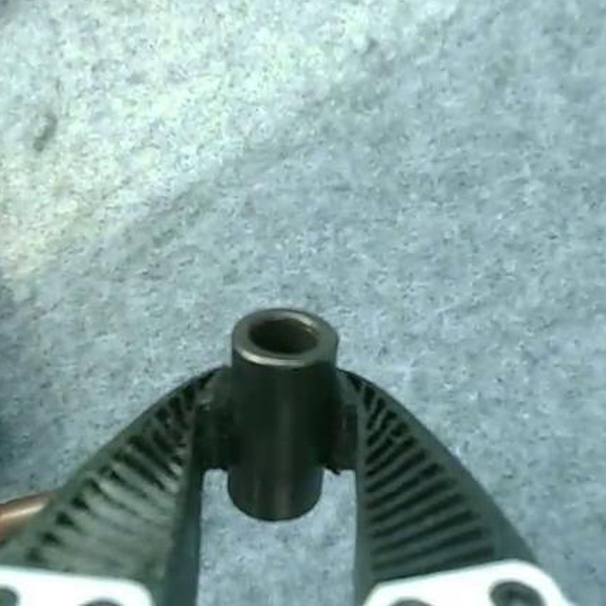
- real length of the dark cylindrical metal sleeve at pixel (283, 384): 4 centimetres
